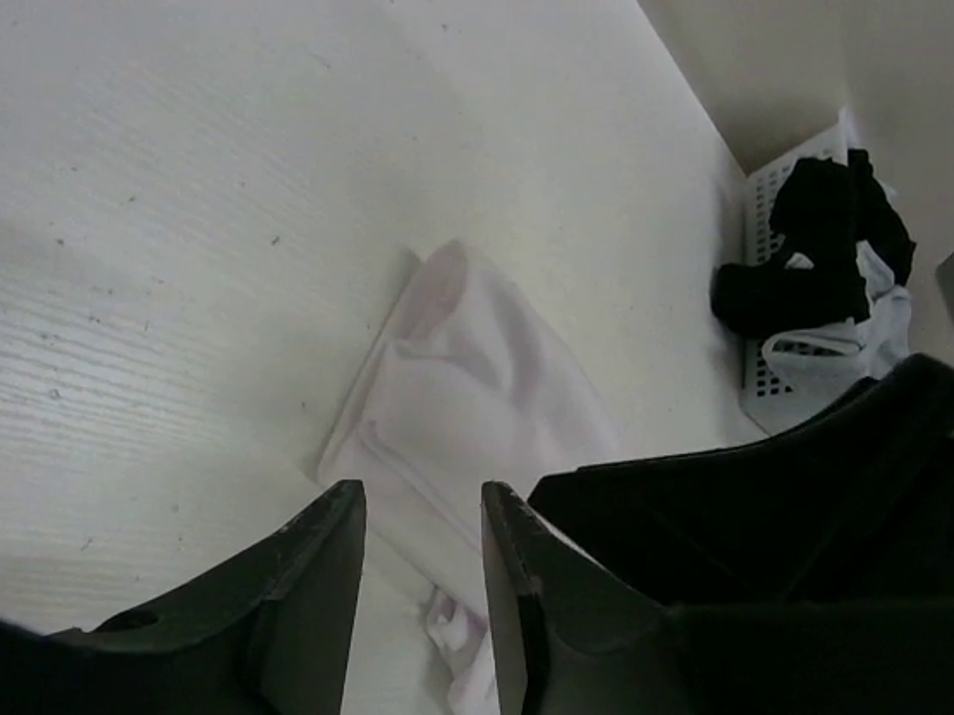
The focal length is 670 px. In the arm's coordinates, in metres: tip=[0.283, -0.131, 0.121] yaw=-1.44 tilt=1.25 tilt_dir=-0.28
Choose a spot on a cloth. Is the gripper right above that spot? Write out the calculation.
Cloth: pixel (471, 396)
Going straight down, the gripper lands at: (172, 509)
Error right in the picture ≈ 0.147 m
Error up in the picture ≈ 0.059 m
Picture right, in the arm's axes = (cos(yaw), sin(yaw)) = (cos(-1.44), sin(-1.44)) = (0.130, -0.991)
Picture up, in the arm's axes = (-sin(yaw), cos(yaw)) = (0.991, 0.130)
Move = error right · picture right + error up · picture up = 0.147 · (0.130, -0.991) + 0.059 · (0.991, 0.130) = (0.078, -0.138) m
Goal = tip + move = (0.283, -0.131) + (0.078, -0.138) = (0.361, -0.269) m
Distance to move = √(0.078² + (-0.138)²) = 0.159 m
Lined up (within 0.02 m)? 0.159 ≥ 0.02, so no
